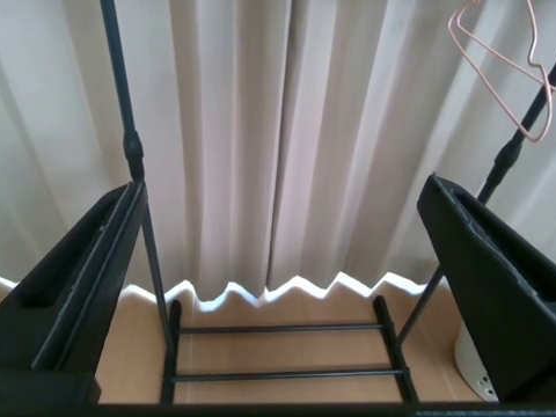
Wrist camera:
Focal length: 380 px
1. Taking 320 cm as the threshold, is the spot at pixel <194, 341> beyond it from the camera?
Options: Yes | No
No
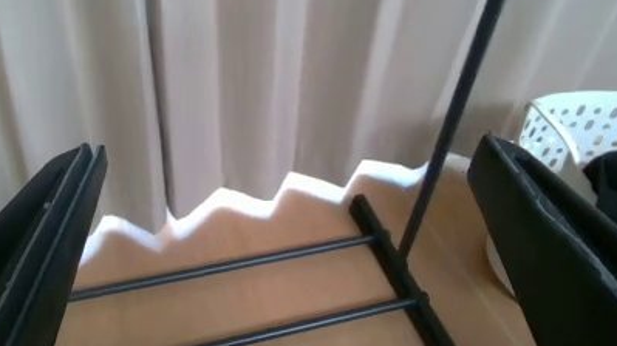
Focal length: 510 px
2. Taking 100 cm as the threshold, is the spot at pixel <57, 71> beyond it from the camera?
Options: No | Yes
No
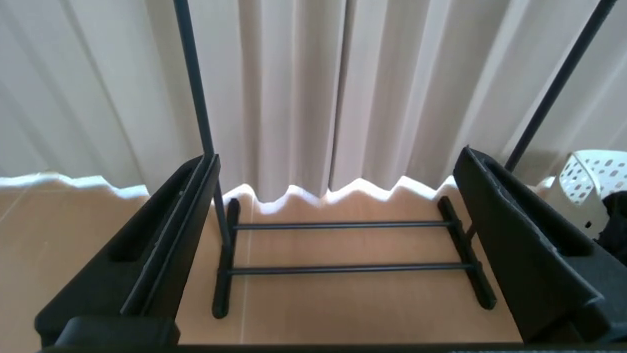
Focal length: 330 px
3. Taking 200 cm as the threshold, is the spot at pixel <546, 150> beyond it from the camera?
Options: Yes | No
No
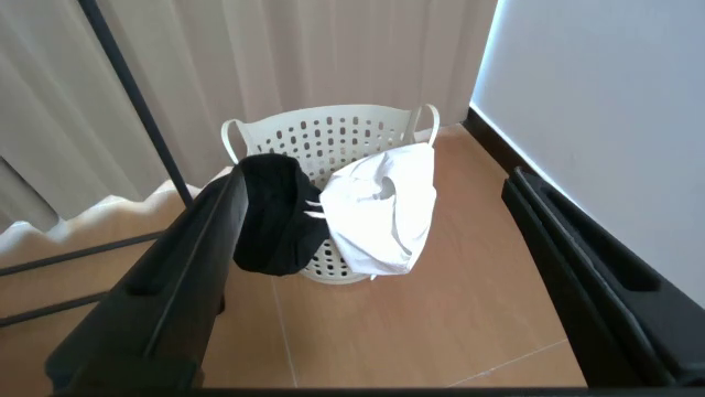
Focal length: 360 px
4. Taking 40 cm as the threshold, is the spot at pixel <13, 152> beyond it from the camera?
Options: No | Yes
Yes
